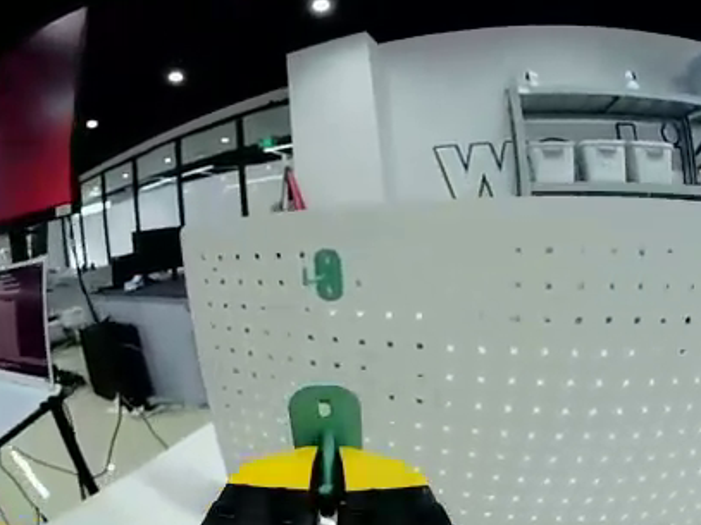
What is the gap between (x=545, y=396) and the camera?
0.821 ft

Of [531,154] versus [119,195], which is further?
[119,195]

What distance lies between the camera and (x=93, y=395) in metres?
2.162

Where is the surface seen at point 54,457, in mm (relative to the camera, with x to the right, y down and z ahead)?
(-1702, 1114, 1353)

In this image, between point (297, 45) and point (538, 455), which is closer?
point (538, 455)

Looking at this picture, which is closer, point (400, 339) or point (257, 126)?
point (400, 339)

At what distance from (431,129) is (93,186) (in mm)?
5448

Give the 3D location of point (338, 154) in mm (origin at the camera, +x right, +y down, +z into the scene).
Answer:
(-82, -801, 2608)

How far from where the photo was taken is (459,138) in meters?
2.516

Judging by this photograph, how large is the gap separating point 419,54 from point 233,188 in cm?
246.4

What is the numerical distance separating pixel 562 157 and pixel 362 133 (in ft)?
4.527

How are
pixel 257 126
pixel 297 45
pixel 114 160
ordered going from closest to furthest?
pixel 297 45
pixel 257 126
pixel 114 160

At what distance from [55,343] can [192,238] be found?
4.539m

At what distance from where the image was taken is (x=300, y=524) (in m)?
0.062

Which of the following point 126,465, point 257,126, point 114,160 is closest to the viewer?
point 126,465

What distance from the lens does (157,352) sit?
211.7cm

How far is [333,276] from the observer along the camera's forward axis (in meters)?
0.313

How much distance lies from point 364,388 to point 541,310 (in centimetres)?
16.9

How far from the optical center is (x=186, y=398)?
209.8cm

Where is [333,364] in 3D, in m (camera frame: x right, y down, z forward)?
(-0.015, 0.094, 0.327)

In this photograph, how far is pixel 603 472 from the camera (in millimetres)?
229

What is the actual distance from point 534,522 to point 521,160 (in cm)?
190.3

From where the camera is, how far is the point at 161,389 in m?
2.165
